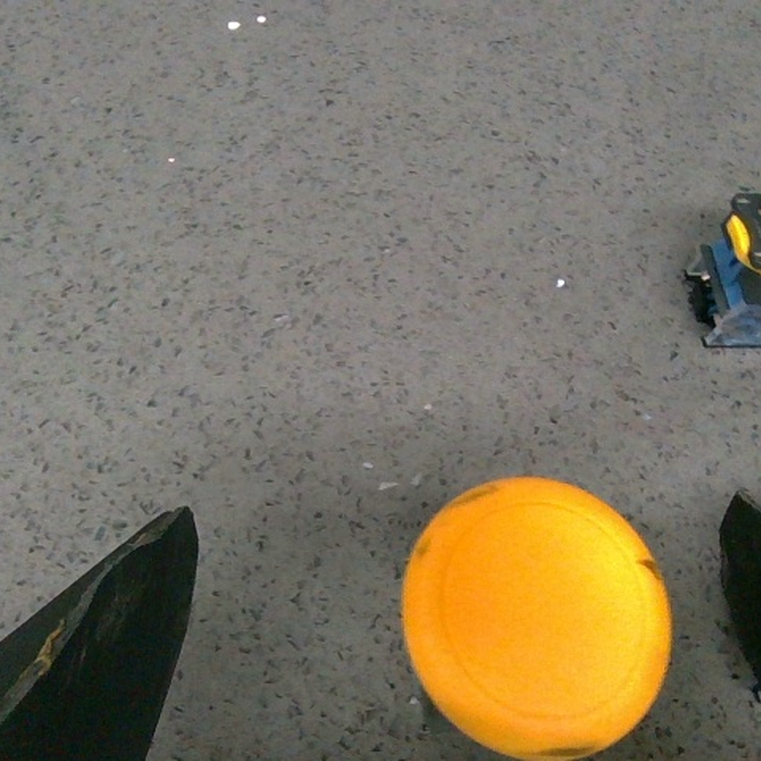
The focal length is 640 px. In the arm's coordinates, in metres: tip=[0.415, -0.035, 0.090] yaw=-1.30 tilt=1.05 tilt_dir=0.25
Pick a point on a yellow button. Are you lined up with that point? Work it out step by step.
Yellow button: at (536, 615)
Going straight down, the gripper lands at: (453, 504)
Gap right in the image ≈ 0.009 m
Gap up in the image ≈ -0.019 m
Image right, in the arm's axes = (cos(yaw), sin(yaw)) = (cos(-1.30), sin(-1.30)) = (0.267, -0.964)
Image up, in the arm's axes = (-sin(yaw), cos(yaw)) = (0.964, 0.267)
Move = gap right · image right + gap up · image up = 0.009 · (0.267, -0.964) + (-0.019) · (0.964, 0.267) = (-0.016, -0.014) m
Target = tip + move = (0.415, -0.035) + (-0.016, -0.014) = (0.399, -0.049) m
Length of the move = √((-0.016)² + (-0.014)²) = 0.021 m
Lined up (within 0.02 m)? 0.021 ≥ 0.02, so no
